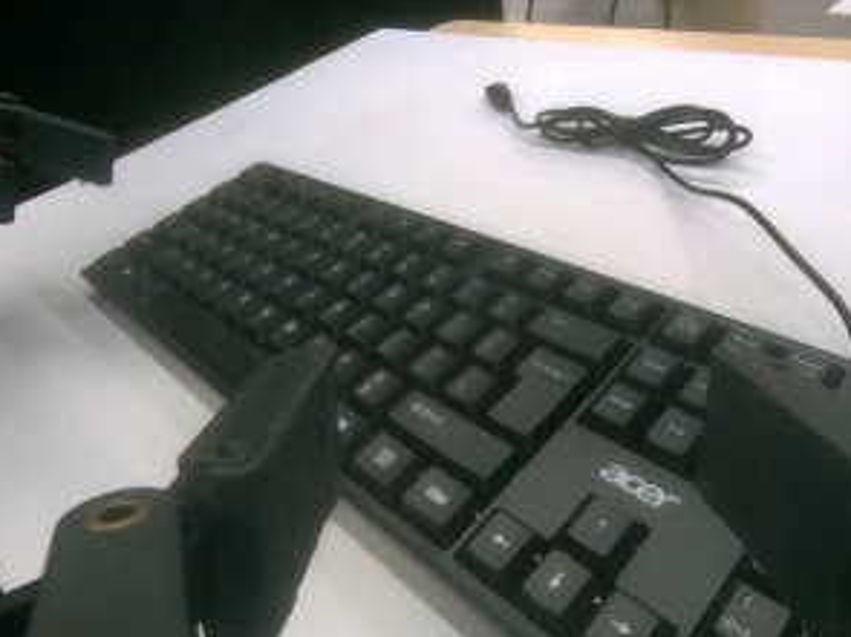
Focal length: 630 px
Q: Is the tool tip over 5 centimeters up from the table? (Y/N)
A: Y
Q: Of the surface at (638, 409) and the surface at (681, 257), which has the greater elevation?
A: The surface at (638, 409)
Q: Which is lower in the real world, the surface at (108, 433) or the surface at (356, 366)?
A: The surface at (108, 433)
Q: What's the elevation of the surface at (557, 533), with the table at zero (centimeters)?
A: 1.7 centimeters
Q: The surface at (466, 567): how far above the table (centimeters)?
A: 1.5 centimeters
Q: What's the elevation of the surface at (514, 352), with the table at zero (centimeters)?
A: 2.1 centimeters
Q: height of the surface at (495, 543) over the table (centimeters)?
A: 1.9 centimeters
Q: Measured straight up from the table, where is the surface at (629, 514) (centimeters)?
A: 1.9 centimeters
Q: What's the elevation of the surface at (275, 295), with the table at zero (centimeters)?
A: 2.0 centimeters
